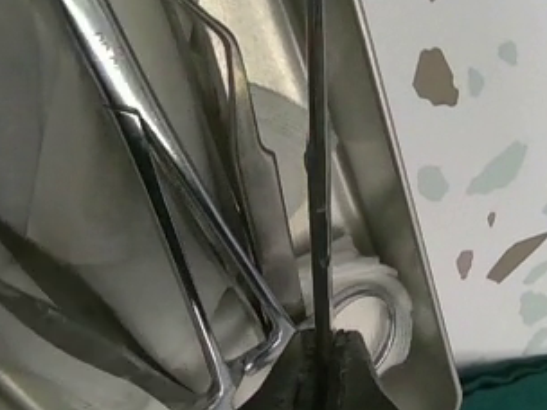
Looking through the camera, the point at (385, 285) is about 17 centimetres away.
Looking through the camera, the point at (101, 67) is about 12 centimetres away.
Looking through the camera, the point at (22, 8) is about 12 centimetres away.
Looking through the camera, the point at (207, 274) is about 15 centimetres away.
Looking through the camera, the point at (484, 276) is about 21 centimetres away.
